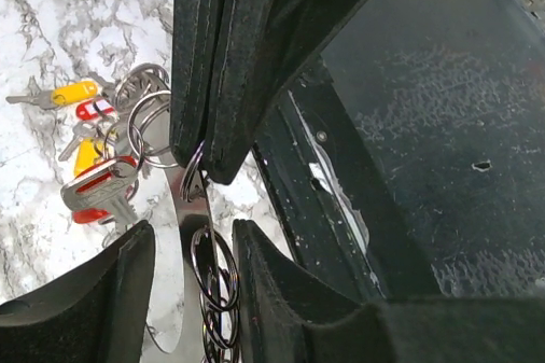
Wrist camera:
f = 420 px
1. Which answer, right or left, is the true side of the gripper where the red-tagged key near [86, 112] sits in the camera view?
left
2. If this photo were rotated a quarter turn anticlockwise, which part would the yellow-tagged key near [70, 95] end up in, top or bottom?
bottom
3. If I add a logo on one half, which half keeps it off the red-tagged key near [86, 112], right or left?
right
